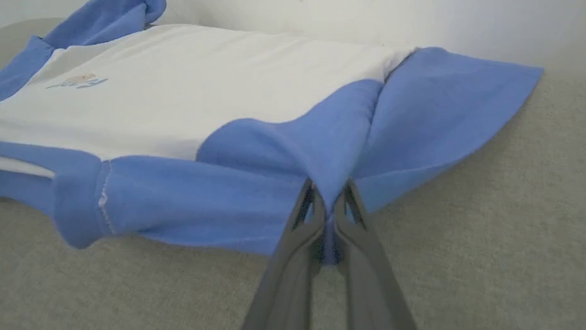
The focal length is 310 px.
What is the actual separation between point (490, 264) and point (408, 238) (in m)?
0.04

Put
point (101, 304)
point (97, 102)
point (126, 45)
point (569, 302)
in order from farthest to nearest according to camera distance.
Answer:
point (126, 45), point (97, 102), point (101, 304), point (569, 302)

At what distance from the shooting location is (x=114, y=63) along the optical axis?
346mm

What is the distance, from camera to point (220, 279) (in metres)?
0.17

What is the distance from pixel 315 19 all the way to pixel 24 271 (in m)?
0.40

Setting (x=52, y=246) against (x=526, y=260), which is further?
(x=52, y=246)

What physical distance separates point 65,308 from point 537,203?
10.41 inches

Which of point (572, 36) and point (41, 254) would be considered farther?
point (572, 36)

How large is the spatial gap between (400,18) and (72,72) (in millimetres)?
382

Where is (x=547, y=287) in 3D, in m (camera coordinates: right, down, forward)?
(0.123, 0.060, 0.138)

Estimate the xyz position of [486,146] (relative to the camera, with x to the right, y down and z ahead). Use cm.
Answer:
(13.2, -1.2, 19.8)

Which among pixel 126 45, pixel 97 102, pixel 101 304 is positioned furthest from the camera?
pixel 126 45

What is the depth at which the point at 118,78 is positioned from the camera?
31.3 cm

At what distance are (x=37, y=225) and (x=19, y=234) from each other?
0.036 ft

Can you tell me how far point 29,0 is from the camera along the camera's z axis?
65.6cm

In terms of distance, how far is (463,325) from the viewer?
135 mm

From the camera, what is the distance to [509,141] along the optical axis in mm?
200

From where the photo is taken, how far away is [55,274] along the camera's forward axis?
18.7cm

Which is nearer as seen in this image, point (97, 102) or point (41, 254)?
point (41, 254)

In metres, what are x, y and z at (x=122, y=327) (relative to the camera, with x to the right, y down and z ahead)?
(-0.081, 0.078, 0.162)

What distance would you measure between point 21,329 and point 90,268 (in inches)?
1.56

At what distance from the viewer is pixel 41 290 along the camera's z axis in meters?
0.18

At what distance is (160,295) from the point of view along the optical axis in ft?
0.56
